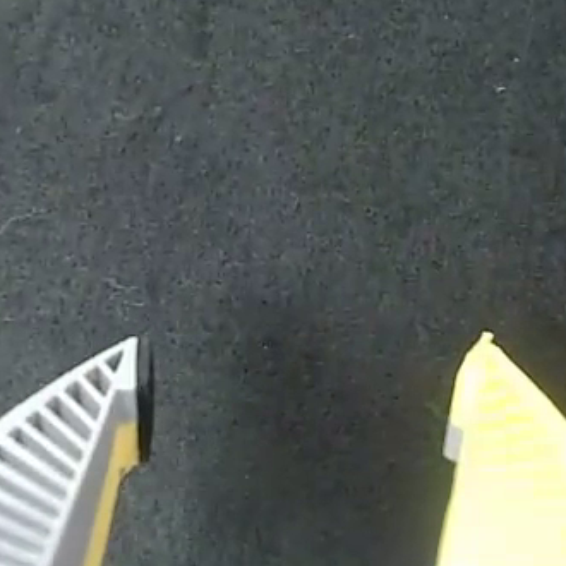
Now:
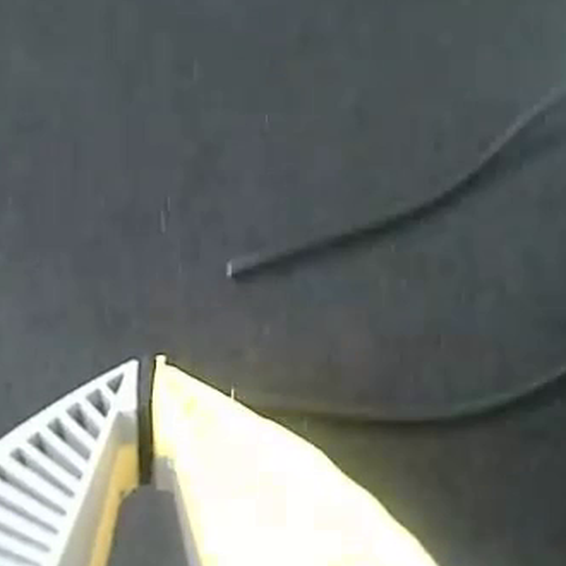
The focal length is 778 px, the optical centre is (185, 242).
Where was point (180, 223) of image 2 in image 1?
[515, 124]
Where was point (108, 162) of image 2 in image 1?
[438, 4]
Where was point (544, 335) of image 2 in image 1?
out of view
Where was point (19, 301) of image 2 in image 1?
[279, 168]
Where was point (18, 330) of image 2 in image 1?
[269, 206]
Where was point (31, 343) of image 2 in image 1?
[283, 230]
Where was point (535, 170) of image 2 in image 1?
out of view
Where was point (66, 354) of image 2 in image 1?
[323, 257]
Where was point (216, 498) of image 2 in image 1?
on the gripper
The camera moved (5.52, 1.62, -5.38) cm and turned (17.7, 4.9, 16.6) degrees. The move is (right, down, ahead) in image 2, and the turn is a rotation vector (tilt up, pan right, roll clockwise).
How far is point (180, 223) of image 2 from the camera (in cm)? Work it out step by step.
Match in image 1: (515, 124)
Lens distortion: small
Corrected for the turn = (515, 124) rotated by (-17.7, -4.9, -16.6) degrees = (424, 286)
Shift in x = 424 - 180 = 244 px
Pixels from centre = 424 - 185 = 239 px
Depth = (focal length * move right - pixels from centre * move ahead) / shift = (778 * 5.52 - 239 * (-5.38)) / 244 = (4294.56 - (-1285.82)) / 244 = 5580.38 / 244 = 22.9 cm
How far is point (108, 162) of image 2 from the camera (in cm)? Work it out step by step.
Match in image 1: (438, 4)
Lens distortion: small
Corrected for the turn = (438, 4) rotated by (-17.7, -4.9, -16.6) degrees = (316, 203)
Shift in x = 316 - 108 = 208 px
Pixels from centre = 316 - 185 = 131 px
Depth = (focal length * move right - pixels from centre * move ahead) / shift = (778 * 5.52 - 131 * (-5.38)) / 208 = (4294.56 - (-704.78)) / 208 = 4999.34 / 208 = 24.0 cm
